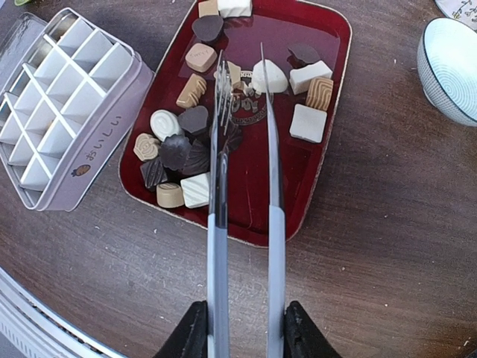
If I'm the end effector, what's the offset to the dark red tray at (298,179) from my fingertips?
4.6 cm right, 0.1 cm up and 13.1 cm forward
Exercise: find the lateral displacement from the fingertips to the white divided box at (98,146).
13.7 cm left
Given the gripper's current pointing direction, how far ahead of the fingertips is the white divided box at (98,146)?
roughly 14.1 cm
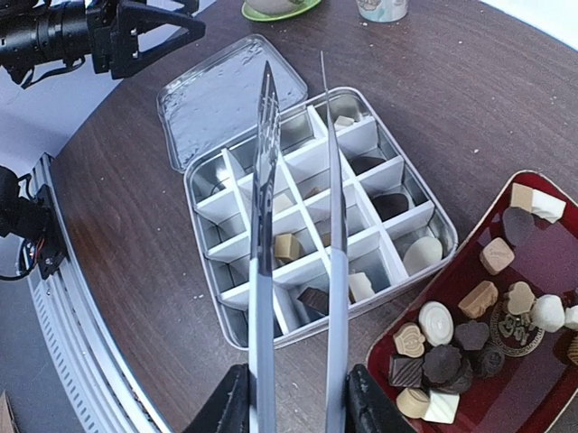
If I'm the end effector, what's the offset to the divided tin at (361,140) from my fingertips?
5.9 cm right, 4.1 cm up and 20.7 cm forward
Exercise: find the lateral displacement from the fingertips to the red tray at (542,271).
21.6 cm right
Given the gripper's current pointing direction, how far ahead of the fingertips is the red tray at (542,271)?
roughly 10.5 cm
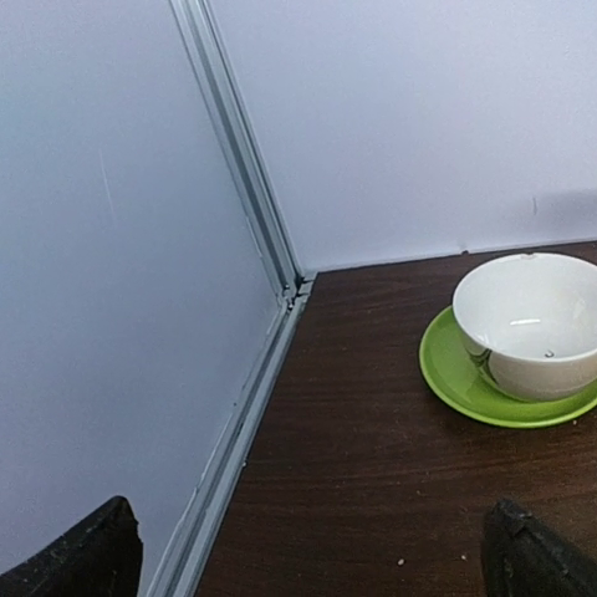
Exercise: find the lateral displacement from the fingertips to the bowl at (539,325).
16.9 cm right
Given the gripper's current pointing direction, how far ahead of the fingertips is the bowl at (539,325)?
roughly 18.7 cm
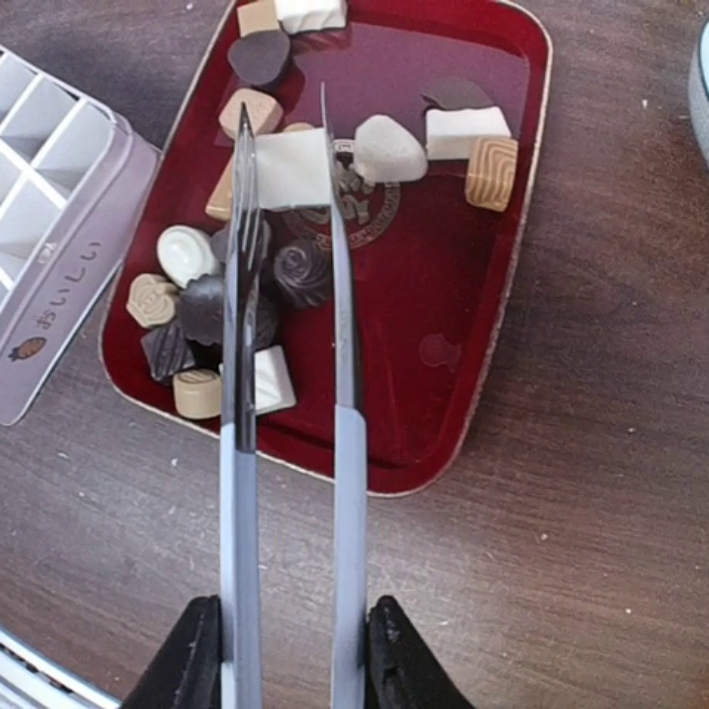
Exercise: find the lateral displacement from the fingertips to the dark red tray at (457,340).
7.0 cm right
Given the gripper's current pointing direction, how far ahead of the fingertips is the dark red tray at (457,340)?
roughly 12.5 cm
